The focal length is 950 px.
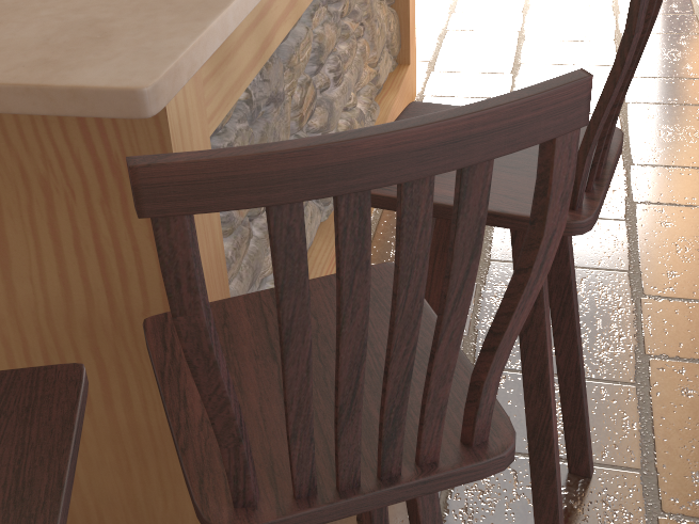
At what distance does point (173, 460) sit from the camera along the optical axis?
1.87 meters

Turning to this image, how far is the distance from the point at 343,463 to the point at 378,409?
15 centimetres

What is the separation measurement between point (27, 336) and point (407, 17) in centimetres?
240

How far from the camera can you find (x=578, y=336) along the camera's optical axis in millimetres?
1997

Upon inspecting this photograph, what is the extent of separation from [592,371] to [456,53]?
231cm

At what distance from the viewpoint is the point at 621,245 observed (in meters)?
3.02

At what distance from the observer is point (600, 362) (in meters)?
2.56

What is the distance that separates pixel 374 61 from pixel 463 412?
2.36 m

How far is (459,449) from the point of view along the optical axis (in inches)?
43.7

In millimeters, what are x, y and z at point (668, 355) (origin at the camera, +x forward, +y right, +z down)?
(2571, 832, 243)

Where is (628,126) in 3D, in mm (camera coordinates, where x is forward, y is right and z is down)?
(3722, 1069, -524)

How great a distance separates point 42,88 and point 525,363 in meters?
1.06

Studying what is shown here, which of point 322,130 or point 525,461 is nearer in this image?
point 525,461

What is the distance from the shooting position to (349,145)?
75 centimetres

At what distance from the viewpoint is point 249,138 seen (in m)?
1.98

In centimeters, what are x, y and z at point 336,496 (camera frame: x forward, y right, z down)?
(106, -1, 26)

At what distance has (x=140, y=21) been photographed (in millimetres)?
1212

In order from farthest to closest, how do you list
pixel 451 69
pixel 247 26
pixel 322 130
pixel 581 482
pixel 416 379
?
pixel 451 69 → pixel 322 130 → pixel 581 482 → pixel 247 26 → pixel 416 379

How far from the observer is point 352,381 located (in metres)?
0.94

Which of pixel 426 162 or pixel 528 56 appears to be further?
pixel 528 56

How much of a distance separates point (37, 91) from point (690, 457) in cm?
178

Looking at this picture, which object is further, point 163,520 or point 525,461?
point 525,461

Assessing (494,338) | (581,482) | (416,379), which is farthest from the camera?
(581,482)
